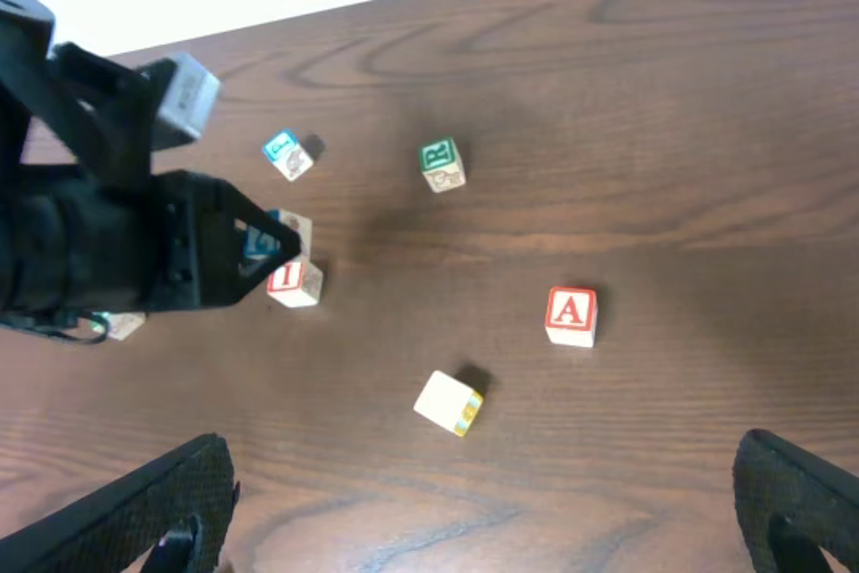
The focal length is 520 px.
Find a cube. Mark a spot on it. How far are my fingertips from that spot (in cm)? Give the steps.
Where the fingertips would meet: at (474, 473), depth ≈ 9.5 cm
Cube: at (450, 400), depth ≈ 33.8 cm
Ahead = object depth − fingertip depth = 33.8 − 9.5 = 24.3 cm
Right of the fingertips ≈ -1.6 cm
Down from the fingertips ≈ 4.1 cm
Distance = √(ahead² + right² + down²) = √(24.3² + (-1.6)² + 4.1²) = 24.7 cm
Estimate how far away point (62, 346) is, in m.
0.49
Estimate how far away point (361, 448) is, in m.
0.37
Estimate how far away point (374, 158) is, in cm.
48.6
